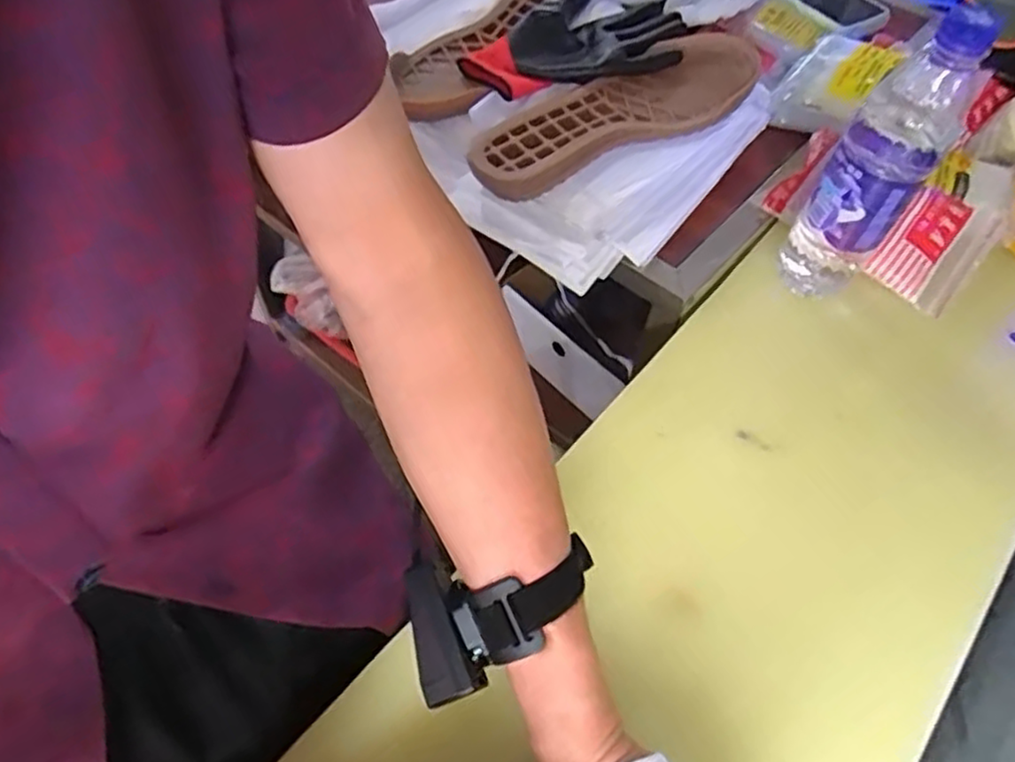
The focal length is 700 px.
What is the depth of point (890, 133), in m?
0.474
